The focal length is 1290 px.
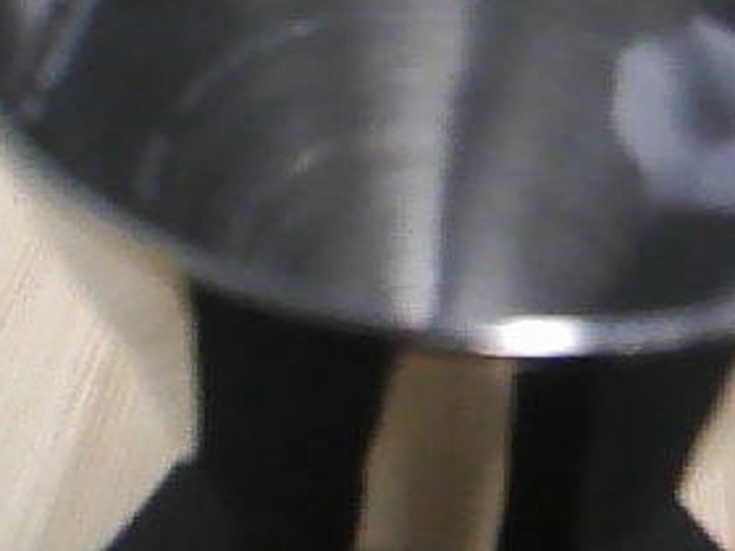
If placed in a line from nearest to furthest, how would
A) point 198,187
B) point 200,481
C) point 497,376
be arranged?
point 497,376 → point 200,481 → point 198,187

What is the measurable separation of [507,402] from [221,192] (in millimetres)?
51

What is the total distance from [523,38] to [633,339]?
0.058 m

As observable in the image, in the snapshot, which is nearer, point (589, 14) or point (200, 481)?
point (200, 481)

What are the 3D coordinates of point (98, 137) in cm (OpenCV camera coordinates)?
(-2.1, -1.1, 9.9)

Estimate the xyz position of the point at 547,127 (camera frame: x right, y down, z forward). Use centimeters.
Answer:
(1.5, -1.3, 11.0)

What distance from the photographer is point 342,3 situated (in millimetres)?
109

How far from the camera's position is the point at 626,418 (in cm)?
6.4

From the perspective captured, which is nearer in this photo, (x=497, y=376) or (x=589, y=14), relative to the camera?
(x=497, y=376)

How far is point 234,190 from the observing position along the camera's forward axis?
0.357ft

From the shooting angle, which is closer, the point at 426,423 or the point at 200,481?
the point at 426,423

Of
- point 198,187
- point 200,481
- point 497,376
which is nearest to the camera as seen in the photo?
point 497,376

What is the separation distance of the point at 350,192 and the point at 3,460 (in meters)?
0.111

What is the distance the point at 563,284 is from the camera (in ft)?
0.357

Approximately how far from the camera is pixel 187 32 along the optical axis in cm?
10.5

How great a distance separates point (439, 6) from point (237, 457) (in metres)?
0.050

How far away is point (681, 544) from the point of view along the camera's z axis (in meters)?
0.081

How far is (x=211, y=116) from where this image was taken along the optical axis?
4.22 inches

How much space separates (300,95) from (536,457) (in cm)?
5.1

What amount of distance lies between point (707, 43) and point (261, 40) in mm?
37

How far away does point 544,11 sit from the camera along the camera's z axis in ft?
0.359

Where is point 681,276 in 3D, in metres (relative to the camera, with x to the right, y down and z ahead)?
(0.025, 0.000, 0.105)

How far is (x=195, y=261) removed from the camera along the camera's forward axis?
0.189 feet
